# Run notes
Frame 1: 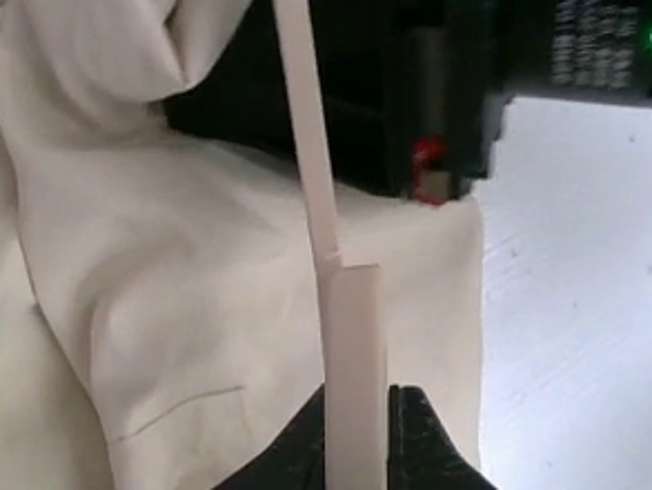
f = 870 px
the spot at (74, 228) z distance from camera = 0.28 m
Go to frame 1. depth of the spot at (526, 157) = 0.35 m
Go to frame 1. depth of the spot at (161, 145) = 0.28 m
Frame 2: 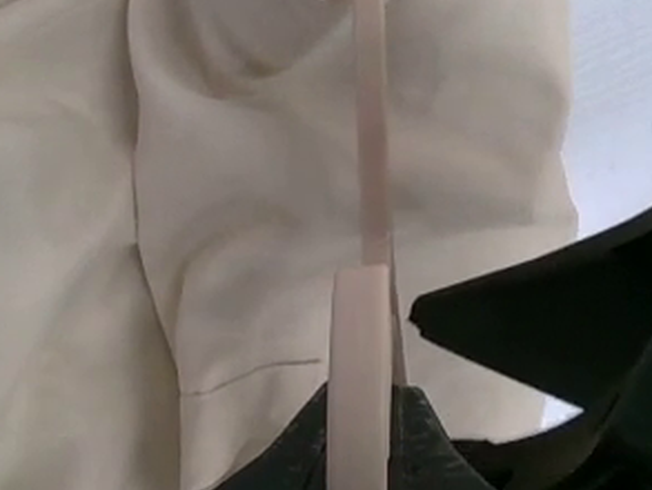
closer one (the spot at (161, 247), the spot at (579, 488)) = The spot at (579, 488)
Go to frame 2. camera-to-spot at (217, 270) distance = 0.30 m
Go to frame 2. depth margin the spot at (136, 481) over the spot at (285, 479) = 0.20 m
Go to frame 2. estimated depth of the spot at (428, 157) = 0.29 m
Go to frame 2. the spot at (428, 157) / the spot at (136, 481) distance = 0.15 m
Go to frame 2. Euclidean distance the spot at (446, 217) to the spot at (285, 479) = 0.21 m
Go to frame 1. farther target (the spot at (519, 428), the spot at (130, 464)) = The spot at (519, 428)
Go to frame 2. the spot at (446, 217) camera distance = 0.30 m
